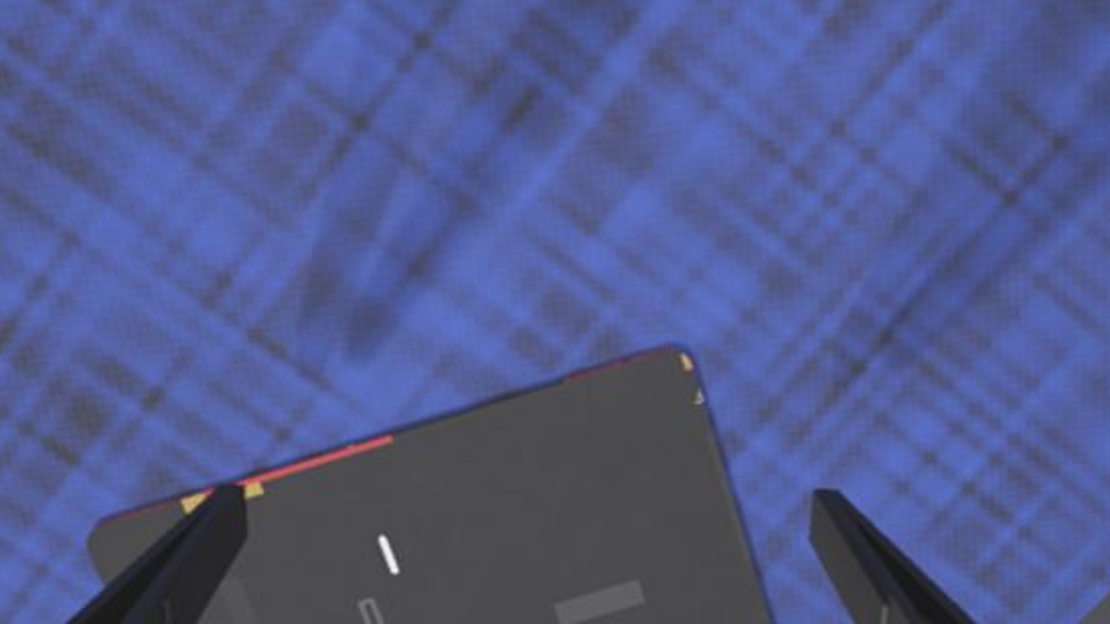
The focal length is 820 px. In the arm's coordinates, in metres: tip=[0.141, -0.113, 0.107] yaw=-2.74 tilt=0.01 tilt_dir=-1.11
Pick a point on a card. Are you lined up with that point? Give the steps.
Card: at (489, 554)
Where the gripper would land: (531, 461)
Offset right in the picture ≈ -0.005 m
Offset up in the picture ≈ -0.013 m
Picture right, in the arm's axes = (cos(yaw), sin(yaw)) = (cos(-2.74), sin(-2.74)) = (-0.920, -0.391)
Picture up, in the arm's axes = (-sin(yaw), cos(yaw)) = (0.391, -0.920)
Move = offset right * picture right + offset up * picture up = -0.005 * (-0.920, -0.391) + (-0.013) * (0.391, -0.920) = (0.000, 0.014) m
Target = tip + move = (0.141, -0.113) + (0.000, 0.014) = (0.141, -0.099) m
Distance to move = sqrt(0.000^2 + 0.014^2) = 0.014 m
Lined up (within 0.02 m)? 0.014 < 0.02, so yes
